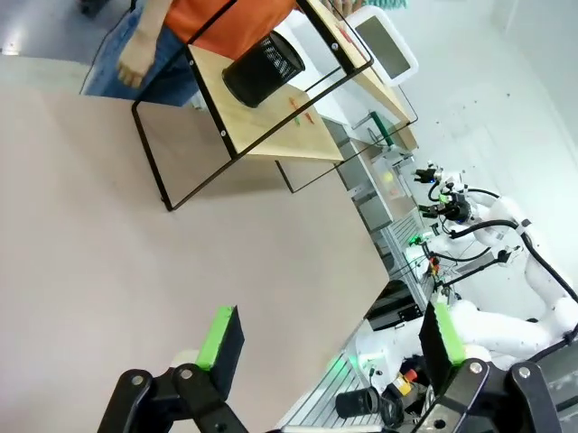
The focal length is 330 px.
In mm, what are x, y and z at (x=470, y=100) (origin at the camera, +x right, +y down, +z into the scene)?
(2155, -1431, 3267)

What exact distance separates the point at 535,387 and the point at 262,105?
526 mm

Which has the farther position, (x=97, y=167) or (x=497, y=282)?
(x=497, y=282)

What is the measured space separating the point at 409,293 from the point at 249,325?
1.718m

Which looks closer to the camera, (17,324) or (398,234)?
(17,324)

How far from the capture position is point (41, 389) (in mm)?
229

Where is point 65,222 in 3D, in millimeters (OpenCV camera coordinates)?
(-275, 1, 337)

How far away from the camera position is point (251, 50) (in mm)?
432

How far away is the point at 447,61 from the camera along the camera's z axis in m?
3.316

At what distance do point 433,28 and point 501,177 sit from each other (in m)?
1.857

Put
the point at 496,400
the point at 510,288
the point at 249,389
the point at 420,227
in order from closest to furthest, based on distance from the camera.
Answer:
the point at 496,400 → the point at 249,389 → the point at 420,227 → the point at 510,288

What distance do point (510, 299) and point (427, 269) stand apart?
2.207 meters

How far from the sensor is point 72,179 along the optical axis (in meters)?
0.366

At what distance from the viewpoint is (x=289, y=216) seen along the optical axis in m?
0.780

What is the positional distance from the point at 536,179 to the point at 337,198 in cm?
330.3

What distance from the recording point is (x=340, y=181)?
118.2cm

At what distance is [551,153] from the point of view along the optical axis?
9.247ft

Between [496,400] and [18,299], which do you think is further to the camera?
[18,299]

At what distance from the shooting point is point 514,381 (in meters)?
0.081

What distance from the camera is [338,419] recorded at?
0.776m

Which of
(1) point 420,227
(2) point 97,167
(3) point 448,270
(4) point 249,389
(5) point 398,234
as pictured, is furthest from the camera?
(1) point 420,227

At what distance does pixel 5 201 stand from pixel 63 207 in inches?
3.18

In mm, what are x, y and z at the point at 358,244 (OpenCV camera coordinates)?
(224, 76, 1038)
